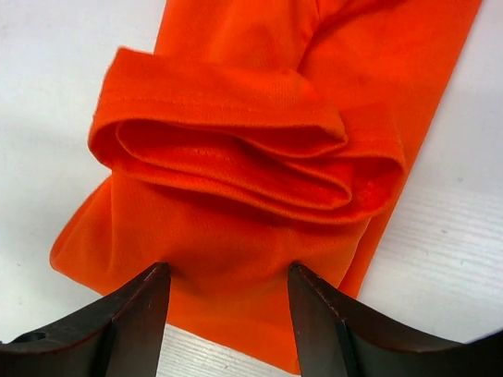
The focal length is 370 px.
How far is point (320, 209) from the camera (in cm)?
12.6
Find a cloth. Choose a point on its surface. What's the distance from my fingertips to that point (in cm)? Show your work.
Where the fingertips would meet: at (227, 271), depth ≈ 14.9 cm
Cloth: at (260, 140), depth ≈ 11.6 cm
Forward = object depth - fingertip depth = 11.6 - 14.9 = -3.3 cm
Right of the fingertips ≈ 1.1 cm
Down from the fingertips ≈ -4.6 cm
Distance = √(forward² + right² + down²) = √((-3.3)² + 1.1² + (-4.6)²) = 5.8 cm
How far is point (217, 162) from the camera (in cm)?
12.4
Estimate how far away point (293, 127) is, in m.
0.115
